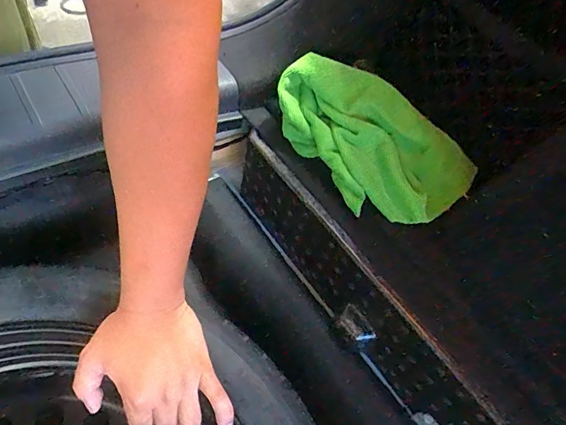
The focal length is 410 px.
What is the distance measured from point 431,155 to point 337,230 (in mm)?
129

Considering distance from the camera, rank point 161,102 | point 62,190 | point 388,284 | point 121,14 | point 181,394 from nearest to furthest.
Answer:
1. point 121,14
2. point 161,102
3. point 181,394
4. point 388,284
5. point 62,190

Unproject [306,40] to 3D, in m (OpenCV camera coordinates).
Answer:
(0.027, -0.213, 0.544)

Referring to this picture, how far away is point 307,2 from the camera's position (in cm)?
53.2

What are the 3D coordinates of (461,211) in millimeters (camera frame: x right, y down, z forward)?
(181, 1, 444)

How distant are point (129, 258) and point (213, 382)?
0.149 meters

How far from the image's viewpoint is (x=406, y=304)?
0.407 meters

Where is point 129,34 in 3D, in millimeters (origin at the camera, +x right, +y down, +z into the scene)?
(-90, -104, 243)

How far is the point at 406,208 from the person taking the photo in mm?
455

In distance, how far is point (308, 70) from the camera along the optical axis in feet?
1.559

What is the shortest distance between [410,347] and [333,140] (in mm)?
234

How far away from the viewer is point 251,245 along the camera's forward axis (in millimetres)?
546

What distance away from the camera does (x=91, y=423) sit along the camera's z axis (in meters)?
0.446

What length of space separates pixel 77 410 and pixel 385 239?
0.405m

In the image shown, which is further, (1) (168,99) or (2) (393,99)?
(2) (393,99)

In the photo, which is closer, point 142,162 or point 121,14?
point 121,14

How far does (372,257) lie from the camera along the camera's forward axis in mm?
439

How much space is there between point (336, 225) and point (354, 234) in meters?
0.021

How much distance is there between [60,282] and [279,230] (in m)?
0.270

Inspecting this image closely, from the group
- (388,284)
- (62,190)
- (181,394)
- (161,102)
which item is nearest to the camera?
(161,102)

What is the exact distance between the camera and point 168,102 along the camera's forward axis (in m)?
0.264

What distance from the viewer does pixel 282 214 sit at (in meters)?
0.518

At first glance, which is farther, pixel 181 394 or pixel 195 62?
pixel 181 394
